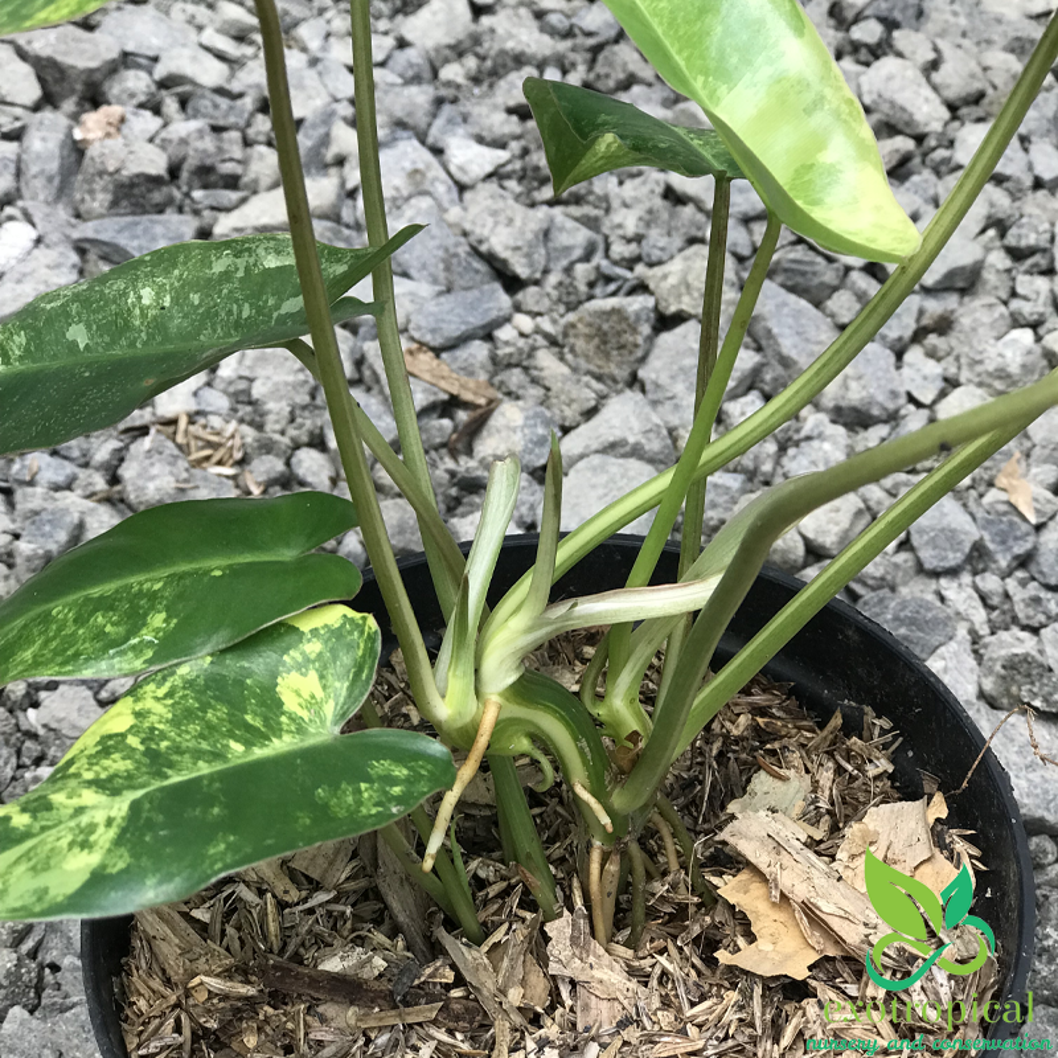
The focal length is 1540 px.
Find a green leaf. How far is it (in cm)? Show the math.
Location: (615, 138)
Edge pixels: (533, 117), (737, 164)
Size in pixels = sqrt((737 - 533)^2 + (164 - 117)^2) = 209 px
Actual size: about 5.1 cm
Depth = focal length * actual size / size in pixels = 1540 * 5.1 / 209 = 37.6 cm
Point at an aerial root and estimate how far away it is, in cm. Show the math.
Location: (462, 782)
Edge pixels: (423, 870), (497, 698)
Size in pixels = sqrt((497 - 423)^2 + (870 - 698)^2) = 187 px
Actual size: about 4.2 cm
Depth = focal length * actual size / size in pixels = 1540 * 4.2 / 187 = 34.6 cm
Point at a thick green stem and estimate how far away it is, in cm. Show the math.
Location: (697, 451)
Edge pixels: (622, 709), (769, 217)
Size in pixels = sqrt((769 - 622)^2 + (709 - 217)^2) = 513 px
Actual size: about 12.2 cm
Depth = focal length * actual size / size in pixels = 1540 * 12.2 / 513 = 36.6 cm
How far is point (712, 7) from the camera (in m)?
0.334
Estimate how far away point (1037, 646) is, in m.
0.554
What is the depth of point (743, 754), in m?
0.466
